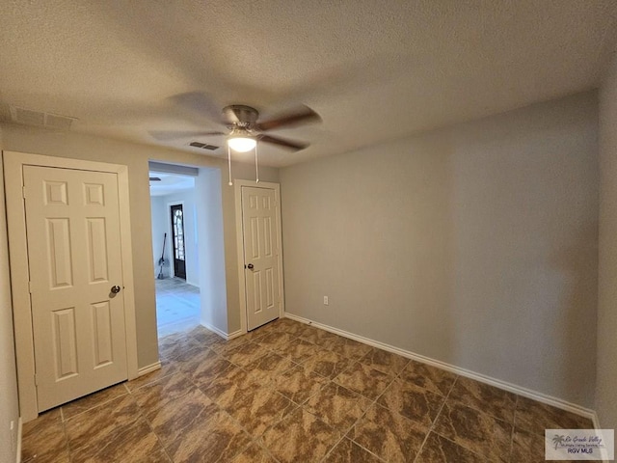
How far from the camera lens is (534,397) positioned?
1988 millimetres

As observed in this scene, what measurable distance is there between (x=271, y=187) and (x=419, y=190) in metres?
2.11

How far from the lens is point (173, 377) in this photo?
97.1 inches

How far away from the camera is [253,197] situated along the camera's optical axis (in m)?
3.51

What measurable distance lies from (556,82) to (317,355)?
3023 millimetres

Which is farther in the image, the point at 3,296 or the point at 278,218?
the point at 278,218

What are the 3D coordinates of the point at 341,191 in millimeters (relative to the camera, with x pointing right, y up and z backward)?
(420, 505, -3129)

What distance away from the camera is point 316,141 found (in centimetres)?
261

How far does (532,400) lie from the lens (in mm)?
1980

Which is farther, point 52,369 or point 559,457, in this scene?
point 52,369

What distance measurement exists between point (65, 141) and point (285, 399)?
2.88m

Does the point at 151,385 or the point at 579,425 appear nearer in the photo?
the point at 579,425

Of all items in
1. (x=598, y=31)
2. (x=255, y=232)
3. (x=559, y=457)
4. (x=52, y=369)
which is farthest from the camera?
(x=255, y=232)

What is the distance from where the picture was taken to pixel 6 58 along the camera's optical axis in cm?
120

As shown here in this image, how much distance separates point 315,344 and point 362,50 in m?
2.91

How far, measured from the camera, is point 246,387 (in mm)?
2271

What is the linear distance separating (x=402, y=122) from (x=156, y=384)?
333cm

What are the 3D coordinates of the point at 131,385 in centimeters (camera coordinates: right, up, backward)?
(-169, -147, -236)

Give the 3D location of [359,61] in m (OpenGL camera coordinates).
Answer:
(0.27, 0.91, -1.33)

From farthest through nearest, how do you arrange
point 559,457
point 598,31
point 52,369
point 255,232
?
point 255,232, point 52,369, point 559,457, point 598,31

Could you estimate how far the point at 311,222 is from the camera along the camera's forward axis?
11.5 feet

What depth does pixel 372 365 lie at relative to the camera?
256 cm

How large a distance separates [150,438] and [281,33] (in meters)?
2.63
